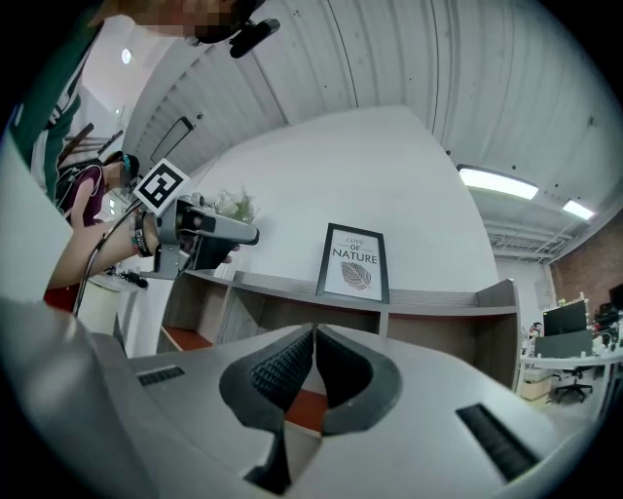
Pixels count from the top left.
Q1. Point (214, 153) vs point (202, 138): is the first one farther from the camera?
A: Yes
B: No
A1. A

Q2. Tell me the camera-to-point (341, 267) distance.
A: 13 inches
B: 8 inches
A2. A

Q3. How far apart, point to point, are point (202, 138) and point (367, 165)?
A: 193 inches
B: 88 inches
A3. B

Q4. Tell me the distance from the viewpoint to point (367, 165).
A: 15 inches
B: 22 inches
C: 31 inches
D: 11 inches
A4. B

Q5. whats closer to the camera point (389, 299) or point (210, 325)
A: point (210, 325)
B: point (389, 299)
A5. B

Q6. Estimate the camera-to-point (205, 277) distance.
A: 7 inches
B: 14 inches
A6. B

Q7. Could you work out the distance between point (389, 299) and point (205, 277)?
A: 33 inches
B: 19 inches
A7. B

